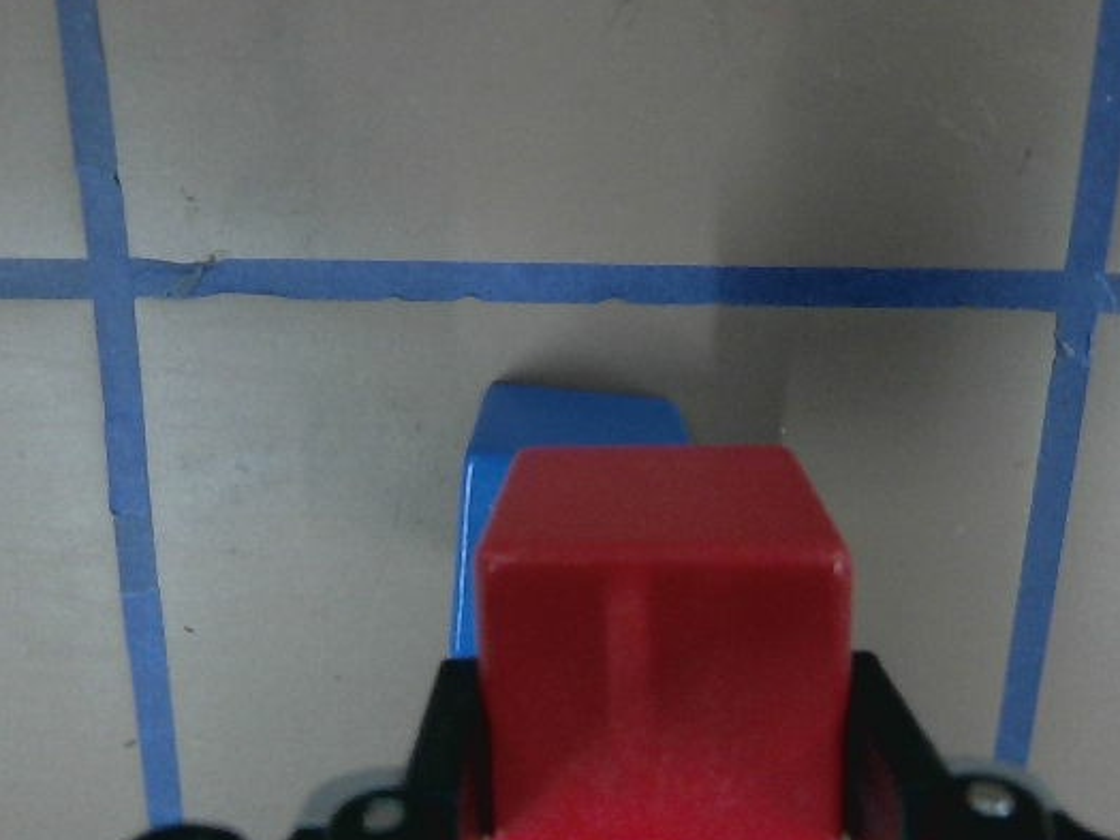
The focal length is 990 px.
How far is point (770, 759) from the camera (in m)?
0.134
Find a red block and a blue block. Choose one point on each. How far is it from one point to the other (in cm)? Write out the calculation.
Red block: pixel (670, 584), depth ≈ 13.2 cm
Blue block: pixel (522, 415), depth ≈ 23.0 cm
Difference in the image plane ≈ 3.0 cm
Depth difference = 23.0 - 13.2 = 9.8 cm
Total distance = sqrt(difference in the image plane^2 + depth difference^2) = sqrt(3.0^2 + 9.8^2) = 10.2 cm
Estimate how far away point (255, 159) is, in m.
0.235
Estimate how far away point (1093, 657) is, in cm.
27.2
